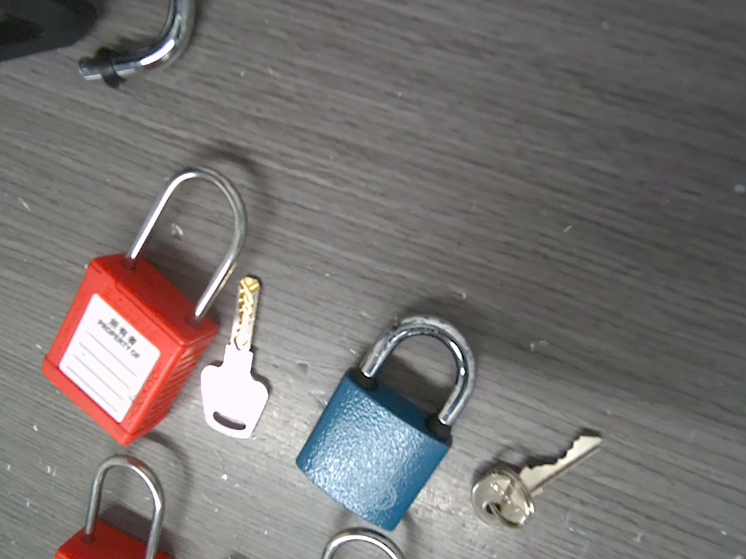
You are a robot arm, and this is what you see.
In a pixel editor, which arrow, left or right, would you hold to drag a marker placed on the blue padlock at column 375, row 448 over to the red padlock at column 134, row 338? Left
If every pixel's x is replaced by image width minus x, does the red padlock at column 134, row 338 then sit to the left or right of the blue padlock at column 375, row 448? Right
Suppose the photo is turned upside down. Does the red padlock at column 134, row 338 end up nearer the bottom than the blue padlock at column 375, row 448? Yes
